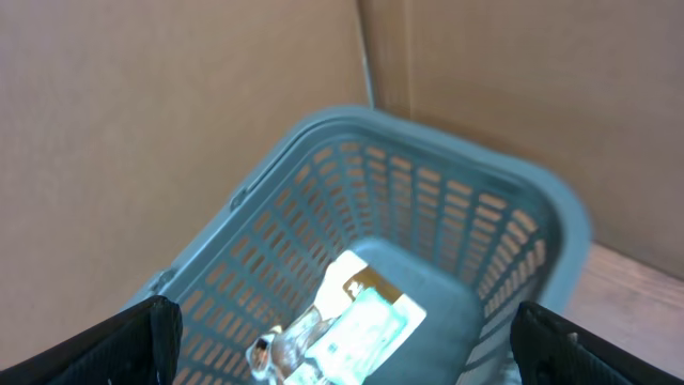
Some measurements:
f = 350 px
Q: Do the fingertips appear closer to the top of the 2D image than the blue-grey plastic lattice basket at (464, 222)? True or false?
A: False
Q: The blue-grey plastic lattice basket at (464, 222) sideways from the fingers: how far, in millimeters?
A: Right 138 mm
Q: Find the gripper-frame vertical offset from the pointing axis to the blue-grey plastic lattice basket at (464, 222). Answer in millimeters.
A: Down 132 mm
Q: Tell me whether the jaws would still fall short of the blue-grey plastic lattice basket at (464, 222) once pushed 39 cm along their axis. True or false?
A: False
